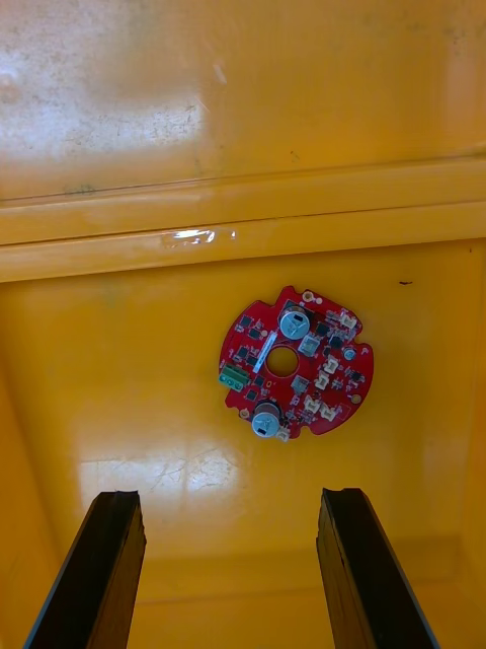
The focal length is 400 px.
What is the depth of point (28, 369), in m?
0.25
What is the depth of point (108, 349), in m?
0.25
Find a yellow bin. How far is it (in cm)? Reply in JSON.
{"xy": [351, 158], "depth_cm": 21.6}
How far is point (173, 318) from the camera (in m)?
0.24
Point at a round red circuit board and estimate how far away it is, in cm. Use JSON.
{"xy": [329, 377], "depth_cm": 23.7}
